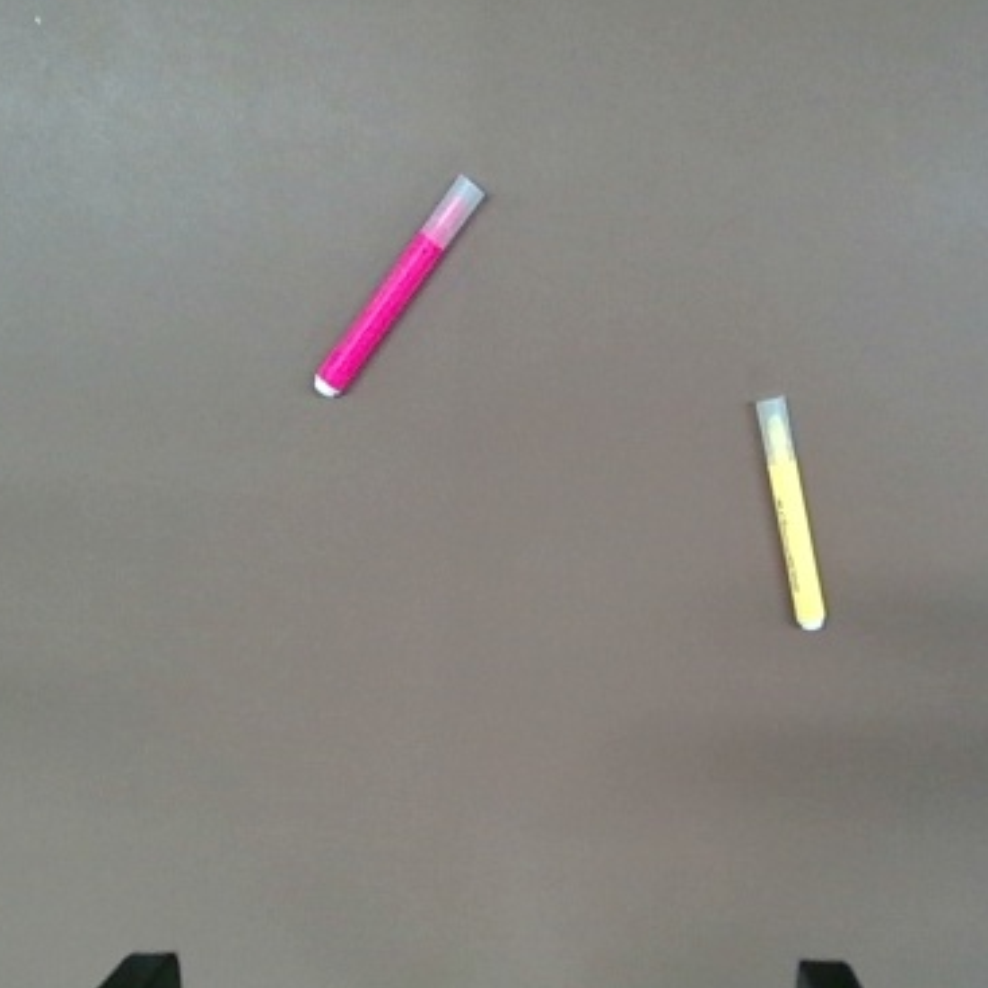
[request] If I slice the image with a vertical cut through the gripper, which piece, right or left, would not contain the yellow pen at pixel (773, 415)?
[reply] left
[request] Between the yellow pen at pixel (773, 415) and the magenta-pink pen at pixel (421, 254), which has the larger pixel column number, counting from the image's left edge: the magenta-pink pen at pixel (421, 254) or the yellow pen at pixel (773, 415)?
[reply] the yellow pen
